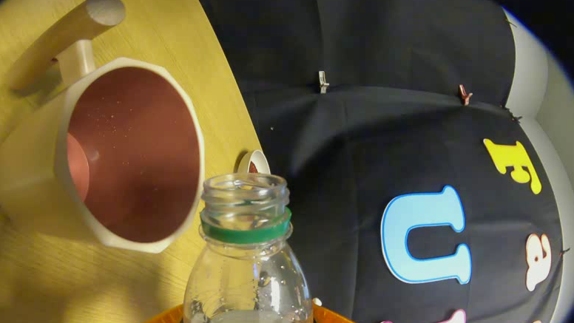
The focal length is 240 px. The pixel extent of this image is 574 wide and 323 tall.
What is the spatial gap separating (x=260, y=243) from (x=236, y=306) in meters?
0.03

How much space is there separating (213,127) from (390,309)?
24.40 inches

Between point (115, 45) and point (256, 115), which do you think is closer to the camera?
point (115, 45)

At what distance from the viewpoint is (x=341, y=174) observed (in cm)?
74.0

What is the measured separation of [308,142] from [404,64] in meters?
0.62

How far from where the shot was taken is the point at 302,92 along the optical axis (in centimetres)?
106.1

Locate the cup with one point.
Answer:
[110,151]

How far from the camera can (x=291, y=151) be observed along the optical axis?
2.844 feet

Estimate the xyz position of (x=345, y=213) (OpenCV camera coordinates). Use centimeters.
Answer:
(16.3, 15.7, 64.2)

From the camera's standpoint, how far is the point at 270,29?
2.795ft

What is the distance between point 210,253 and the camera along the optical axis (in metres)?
0.09

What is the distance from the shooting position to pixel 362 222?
0.61 m

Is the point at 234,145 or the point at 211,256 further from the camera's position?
the point at 234,145

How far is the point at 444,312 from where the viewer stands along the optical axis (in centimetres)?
40.8

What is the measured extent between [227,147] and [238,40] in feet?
2.25

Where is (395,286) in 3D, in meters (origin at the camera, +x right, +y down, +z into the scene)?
(0.284, 0.333, 0.482)

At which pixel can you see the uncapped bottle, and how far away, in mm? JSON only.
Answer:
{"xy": [247, 277], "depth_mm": 84}

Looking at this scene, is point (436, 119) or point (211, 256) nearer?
point (211, 256)

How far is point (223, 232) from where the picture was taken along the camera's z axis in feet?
0.28
